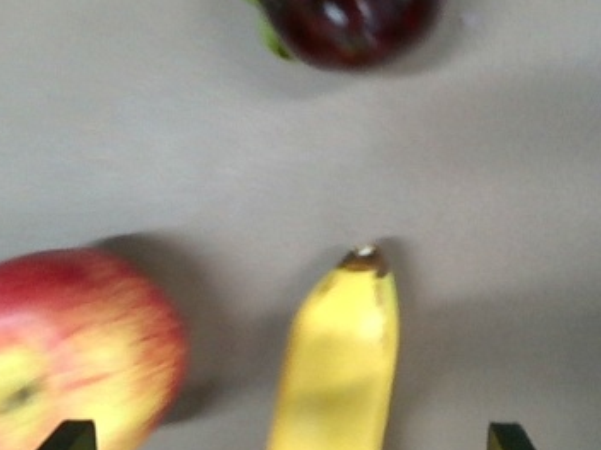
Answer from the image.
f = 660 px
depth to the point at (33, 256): 8 in
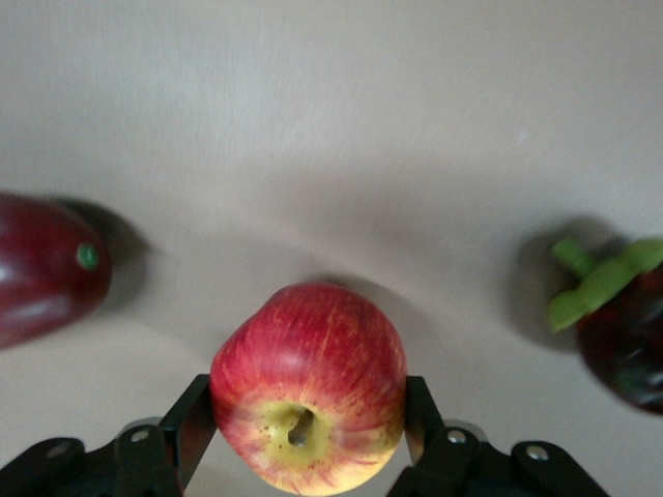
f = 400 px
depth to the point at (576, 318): 6 in
